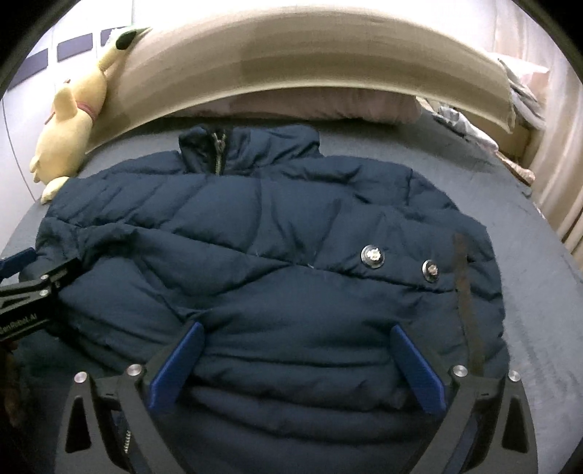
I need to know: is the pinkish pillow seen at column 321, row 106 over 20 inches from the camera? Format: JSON {"value": false}
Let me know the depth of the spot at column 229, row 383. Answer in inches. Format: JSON {"value_in": 3}
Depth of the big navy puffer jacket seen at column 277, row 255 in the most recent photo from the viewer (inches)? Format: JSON {"value_in": 5}
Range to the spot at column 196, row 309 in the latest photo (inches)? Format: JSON {"value_in": 4}
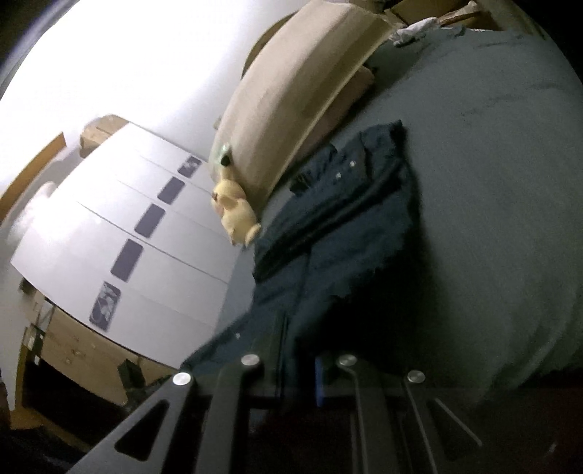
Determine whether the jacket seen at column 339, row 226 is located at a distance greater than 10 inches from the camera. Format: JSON {"value": true}
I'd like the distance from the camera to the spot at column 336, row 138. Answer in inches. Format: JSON {"value_in": 25}
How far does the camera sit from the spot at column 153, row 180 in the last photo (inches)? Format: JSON {"value_in": 67}
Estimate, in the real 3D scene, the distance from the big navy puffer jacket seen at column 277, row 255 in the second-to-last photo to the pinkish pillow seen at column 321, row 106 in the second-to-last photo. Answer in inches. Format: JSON {"value_in": 15}
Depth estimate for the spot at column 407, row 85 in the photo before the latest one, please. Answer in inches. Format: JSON {"value_in": 11}
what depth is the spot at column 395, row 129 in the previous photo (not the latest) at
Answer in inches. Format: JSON {"value_in": 16}
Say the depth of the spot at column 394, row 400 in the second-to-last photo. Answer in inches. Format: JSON {"value_in": 3}
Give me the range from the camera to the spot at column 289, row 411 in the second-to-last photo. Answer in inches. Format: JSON {"value_in": 3}
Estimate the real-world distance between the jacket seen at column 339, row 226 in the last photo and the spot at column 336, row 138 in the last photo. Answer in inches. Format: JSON {"value_in": 17}
